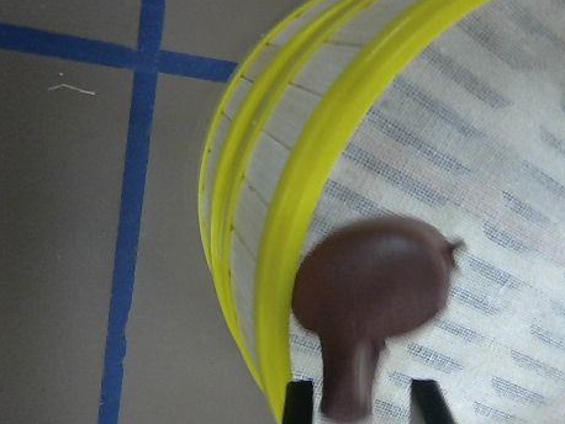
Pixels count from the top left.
Q1. How far is the spot at x=264, y=176 located from the spot at x=528, y=80 (centimeters)? Leave out the unit.
A1. 10.6

Q2. what depth is the dark reddish-brown bun near x=369, y=284 at
[centimeters] Leave out the unit.
A2. 16.2

Q3. Work out whether the spot at x=56, y=392 or the spot at x=417, y=229 is the more distant one.
A3. spot at x=56, y=392

Q4. Estimate the camera's range to the spot at x=264, y=176. [centimeters] Leave out the unit.
A4. 17.5

Q5. Which of these two is further from the camera: the spot at x=112, y=281, the spot at x=561, y=117?
A5. spot at x=112, y=281

Q6. Could you tell me how far apart the spot at x=418, y=242 and the dark reddish-brown bun near x=369, y=284 really are (centimeters)? Leave out the unit.
A6. 1.9

Q7. What's the z-distance of the spot at x=528, y=80 from the camera (centimeters)? Leave out the unit.
A7. 20.3

Q8. Work out how far the spot at x=418, y=242 is from the camera's viewpoint. [centimeters] Leave out the unit.
A8. 16.5

